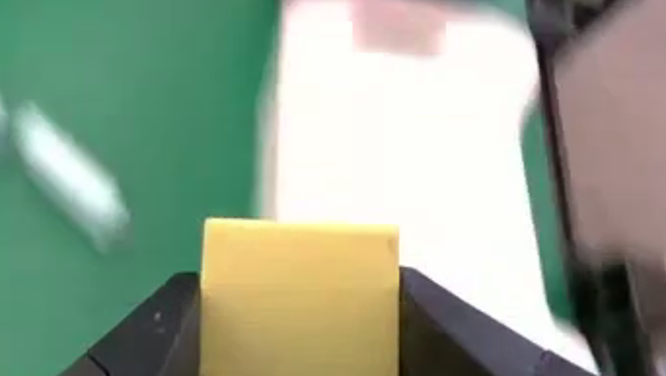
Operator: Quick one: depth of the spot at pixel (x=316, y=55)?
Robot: Close to 31.7 cm.
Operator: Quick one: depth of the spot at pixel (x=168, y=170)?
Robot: Close to 33.5 cm.
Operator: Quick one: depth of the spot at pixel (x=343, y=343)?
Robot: Close to 9.4 cm.
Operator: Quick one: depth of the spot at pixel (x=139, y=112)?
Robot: Close to 34.1 cm.
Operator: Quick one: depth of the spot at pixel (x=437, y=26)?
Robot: Close to 34.9 cm.
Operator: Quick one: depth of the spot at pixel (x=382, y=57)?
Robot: Close to 33.4 cm.
